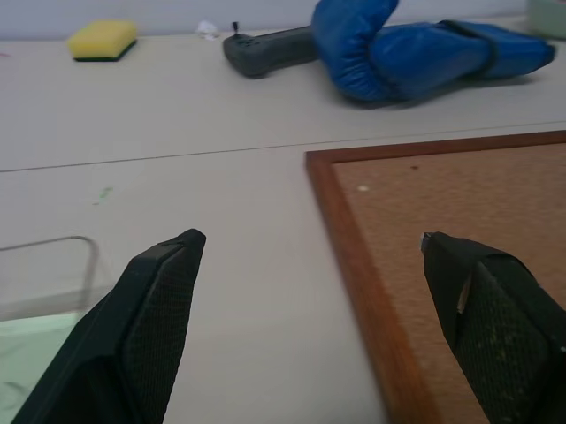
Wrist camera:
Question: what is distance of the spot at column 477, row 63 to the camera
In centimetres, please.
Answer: 39.1 centimetres

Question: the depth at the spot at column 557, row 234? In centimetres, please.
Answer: 21.8 centimetres

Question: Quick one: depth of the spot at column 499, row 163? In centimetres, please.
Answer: 27.8 centimetres

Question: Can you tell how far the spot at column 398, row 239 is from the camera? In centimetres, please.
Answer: 21.9 centimetres

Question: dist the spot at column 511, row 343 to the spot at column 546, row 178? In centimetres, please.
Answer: 25.9 centimetres

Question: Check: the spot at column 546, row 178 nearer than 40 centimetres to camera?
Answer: yes

